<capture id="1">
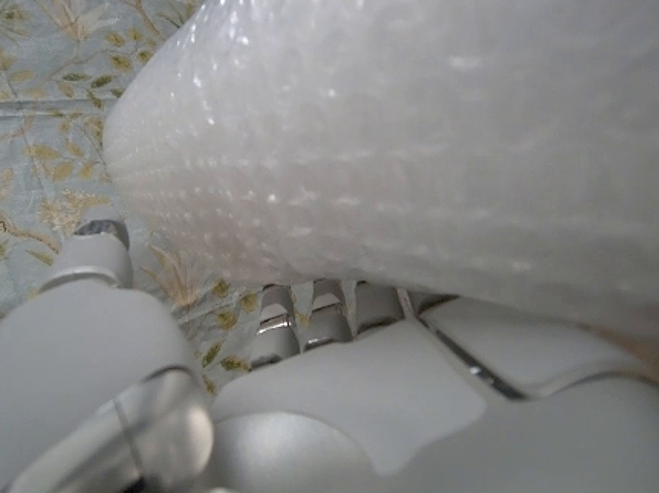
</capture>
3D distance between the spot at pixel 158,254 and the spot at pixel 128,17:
424 mm
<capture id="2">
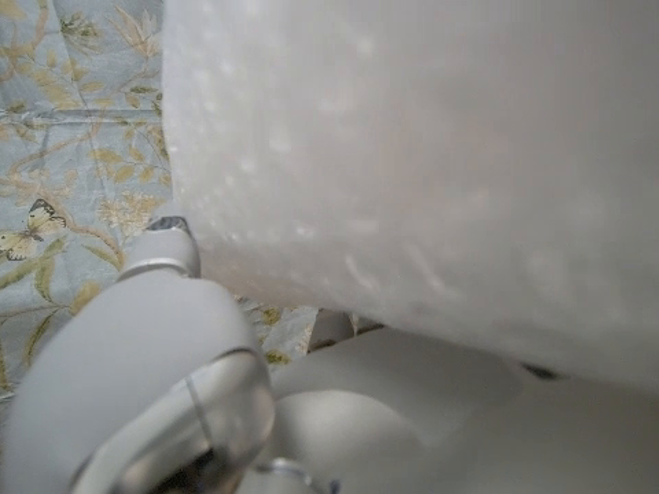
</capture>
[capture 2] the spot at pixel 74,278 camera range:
365 mm
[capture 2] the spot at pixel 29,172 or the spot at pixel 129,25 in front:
The spot at pixel 29,172
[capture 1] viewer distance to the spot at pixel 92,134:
454 mm
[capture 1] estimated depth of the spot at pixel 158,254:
439 mm
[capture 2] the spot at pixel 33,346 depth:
328 mm
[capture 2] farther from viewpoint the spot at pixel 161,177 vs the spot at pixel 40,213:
The spot at pixel 161,177
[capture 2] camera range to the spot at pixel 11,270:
339 mm
